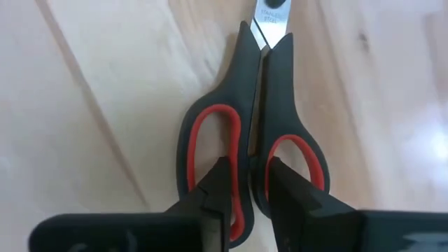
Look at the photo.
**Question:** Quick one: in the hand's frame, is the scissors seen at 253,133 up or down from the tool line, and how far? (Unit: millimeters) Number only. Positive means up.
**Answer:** 15

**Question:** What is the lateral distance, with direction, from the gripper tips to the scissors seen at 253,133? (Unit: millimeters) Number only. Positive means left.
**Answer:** -3

